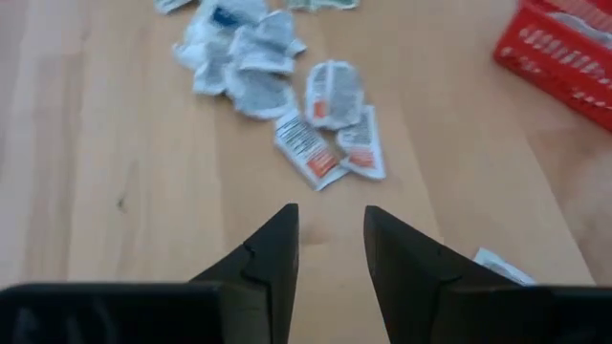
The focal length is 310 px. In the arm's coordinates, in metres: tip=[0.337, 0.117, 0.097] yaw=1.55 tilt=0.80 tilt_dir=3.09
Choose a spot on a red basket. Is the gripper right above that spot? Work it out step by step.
Red basket: pixel (542, 51)
Where the gripper would land: (319, 267)
Gap right in the picture ≈ 0.168 m
Gap up in the picture ≈ 0.153 m
Picture right, in the arm's axes = (cos(yaw), sin(yaw)) = (cos(1.55), sin(1.55)) = (0.021, 1.000)
Picture up, in the arm's axes = (-sin(yaw), cos(yaw)) = (-1.000, 0.021)
Move = gap right × picture right + gap up × picture up = 0.168 × (0.021, 1.000) + 0.153 × (-1.000, 0.021) = (-0.149, 0.171) m
New position = tip + move = (0.337, 0.117) + (-0.149, 0.171) = (0.188, 0.288) m
Distance to move = √((-0.149)² + 0.171²) = 0.227 m
Lined up (within 0.02 m)? 0.227 ≥ 0.02, so no
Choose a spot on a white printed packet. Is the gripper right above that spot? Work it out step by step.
White printed packet: pixel (300, 142)
Where the gripper would land: (319, 267)
Gap right in the picture ≈ -0.013 m
Gap up in the picture ≈ 0.083 m
Picture right, in the arm's axes = (cos(yaw), sin(yaw)) = (cos(1.55), sin(1.55)) = (0.021, 1.000)
Picture up, in the arm's axes = (-sin(yaw), cos(yaw)) = (-1.000, 0.021)
Move = gap right × picture right + gap up × picture up = -0.013 × (0.021, 1.000) + 0.083 × (-1.000, 0.021) = (-0.083, -0.011) m
New position = tip + move = (0.337, 0.117) + (-0.083, -0.011) = (0.254, 0.106) m
Distance to move = √((-0.083)² + (-0.011)²) = 0.084 m
Lined up (within 0.02 m)? 0.084 ≥ 0.02, so no
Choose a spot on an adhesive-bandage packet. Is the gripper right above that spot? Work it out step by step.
Adhesive-bandage packet: pixel (335, 90)
Where the gripper would land: (319, 267)
Gap right in the picture ≈ 0.011 m
Gap up in the picture ≈ 0.121 m
Picture right, in the arm's axes = (cos(yaw), sin(yaw)) = (cos(1.55), sin(1.55)) = (0.021, 1.000)
Picture up, in the arm's axes = (-sin(yaw), cos(yaw)) = (-1.000, 0.021)
Move = gap right × picture right + gap up × picture up = 0.011 × (0.021, 1.000) + 0.121 × (-1.000, 0.021) = (-0.121, 0.014) m
New position = tip + move = (0.337, 0.117) + (-0.121, 0.014) = (0.216, 0.131) m
Distance to move = √((-0.121)² + 0.014²) = 0.122 m
Lined up (within 0.02 m)? 0.122 ≥ 0.02, so no
